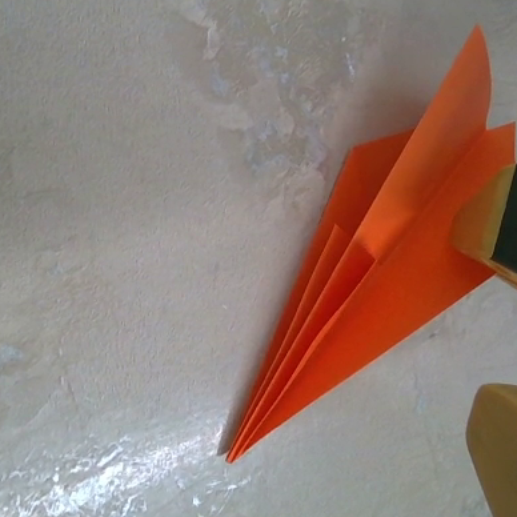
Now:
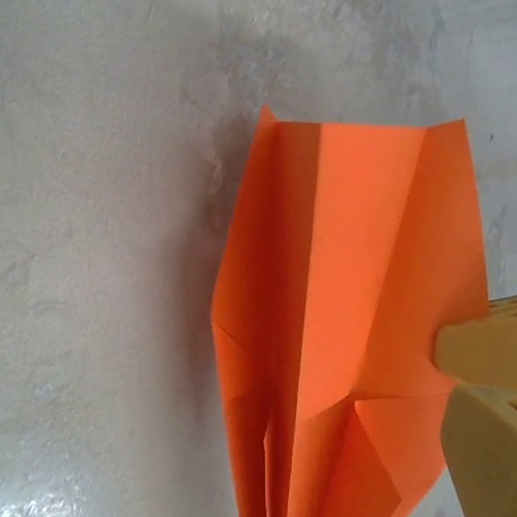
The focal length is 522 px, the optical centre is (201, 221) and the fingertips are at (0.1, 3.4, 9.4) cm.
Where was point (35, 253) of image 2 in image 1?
[13, 147]
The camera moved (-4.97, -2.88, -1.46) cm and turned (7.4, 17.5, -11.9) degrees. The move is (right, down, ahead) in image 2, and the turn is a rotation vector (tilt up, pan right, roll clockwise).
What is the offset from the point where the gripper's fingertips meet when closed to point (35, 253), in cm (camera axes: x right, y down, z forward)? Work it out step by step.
In image 1: (13, 147)
Lens distortion: small
Corrected for the turn = (13, 147) rotated by (-7.4, -17.5, 11.9) degrees = (-173, 147)
Shift in x = -173 − 35 = -208 px
Pixels from centre = -173 − 201 = -374 px
Depth = (focal length × move right − pixels from centre × move ahead) ÷ shift = (522 × (-4.97) − (-374) × (-1.46)) ÷ (-208) = (-2594.34 − 546.04) ÷ (-208) = -3140.38 ÷ (-208) = 15.1 cm
Right of the camera = (x − centre x) × depth ÷ focal length = (35 − 201) × 15.1 ÷ 522 = -4.8 cm
Down from the camera = (y − centre y) × depth ÷ focal length = (253 − 221) × 15.1 ÷ 522 = 0.9 cm
From the fingertips = (right, down, depth) − fingertips = (-4.8, 0.9, 15.1) − (0.1, 3.4, 9.4) = (-4.9, -2.5, 5.7) cm
Would the fingertips close on that exact spot? no
